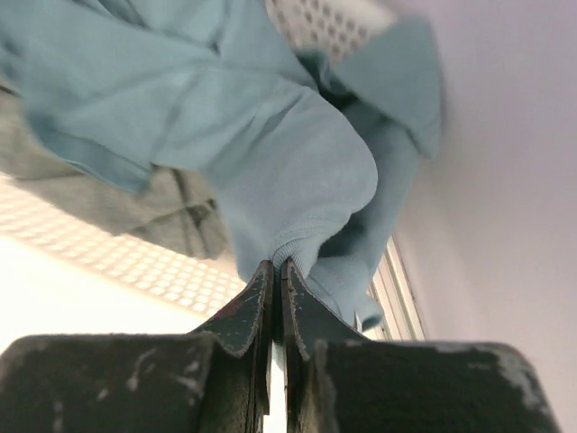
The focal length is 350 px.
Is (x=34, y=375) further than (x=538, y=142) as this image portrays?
No

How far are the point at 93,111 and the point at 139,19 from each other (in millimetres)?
77

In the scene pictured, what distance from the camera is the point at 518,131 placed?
0.20m

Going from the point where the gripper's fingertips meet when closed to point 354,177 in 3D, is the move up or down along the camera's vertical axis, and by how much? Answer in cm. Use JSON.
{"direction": "up", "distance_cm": 4.5}

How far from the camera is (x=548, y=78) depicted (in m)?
0.18

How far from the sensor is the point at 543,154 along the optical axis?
0.19 meters

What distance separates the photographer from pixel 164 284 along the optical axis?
261 millimetres

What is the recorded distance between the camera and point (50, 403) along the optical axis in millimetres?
30

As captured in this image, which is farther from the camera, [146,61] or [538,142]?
[146,61]

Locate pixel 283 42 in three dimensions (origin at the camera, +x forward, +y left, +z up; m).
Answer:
(0.261, 0.004, 0.131)

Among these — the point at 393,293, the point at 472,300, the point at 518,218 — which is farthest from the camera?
the point at 393,293

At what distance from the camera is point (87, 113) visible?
0.27 m

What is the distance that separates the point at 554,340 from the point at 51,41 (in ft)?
1.29

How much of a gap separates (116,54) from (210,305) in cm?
19.0

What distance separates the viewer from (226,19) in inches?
9.30

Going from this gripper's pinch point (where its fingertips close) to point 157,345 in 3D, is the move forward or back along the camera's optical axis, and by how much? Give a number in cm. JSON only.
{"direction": "back", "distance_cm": 11.6}

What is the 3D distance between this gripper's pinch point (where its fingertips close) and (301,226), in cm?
2.5

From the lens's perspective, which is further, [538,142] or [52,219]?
[52,219]

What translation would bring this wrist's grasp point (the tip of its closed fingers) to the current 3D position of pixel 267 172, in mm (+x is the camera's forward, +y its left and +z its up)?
(72, 9, 49)

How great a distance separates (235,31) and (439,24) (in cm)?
13.8

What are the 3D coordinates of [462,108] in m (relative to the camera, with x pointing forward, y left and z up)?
(0.238, -0.119, 0.075)

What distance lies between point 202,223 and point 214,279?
52mm

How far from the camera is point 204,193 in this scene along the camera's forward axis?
0.31 m

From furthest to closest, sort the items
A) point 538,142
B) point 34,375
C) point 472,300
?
1. point 472,300
2. point 538,142
3. point 34,375

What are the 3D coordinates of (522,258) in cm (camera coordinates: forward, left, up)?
(23.3, -15.6, -2.6)

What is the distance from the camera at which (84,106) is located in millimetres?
263

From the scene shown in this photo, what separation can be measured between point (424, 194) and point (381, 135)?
84 mm
